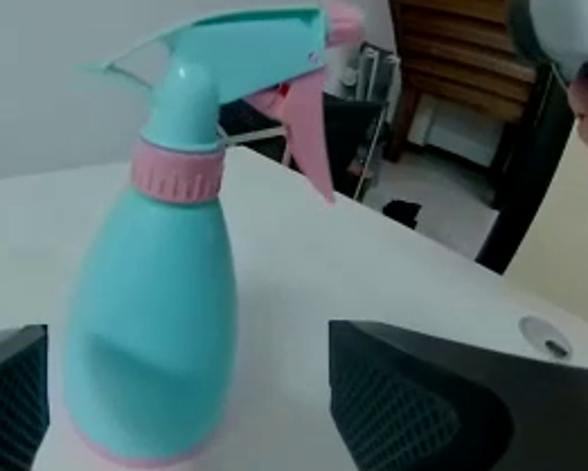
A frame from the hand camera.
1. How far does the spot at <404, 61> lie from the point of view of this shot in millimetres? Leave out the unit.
2873
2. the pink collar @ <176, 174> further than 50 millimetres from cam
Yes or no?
Yes
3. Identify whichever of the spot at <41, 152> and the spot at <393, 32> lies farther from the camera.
spot at <393, 32>
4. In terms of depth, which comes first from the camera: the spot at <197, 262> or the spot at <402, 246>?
spot at <197, 262>
